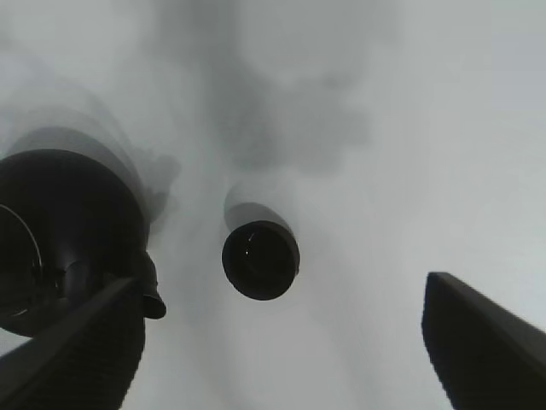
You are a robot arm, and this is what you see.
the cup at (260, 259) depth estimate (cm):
31.7
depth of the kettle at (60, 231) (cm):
27.4
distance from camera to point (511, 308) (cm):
27.9
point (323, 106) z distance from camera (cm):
30.1
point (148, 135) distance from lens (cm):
34.2
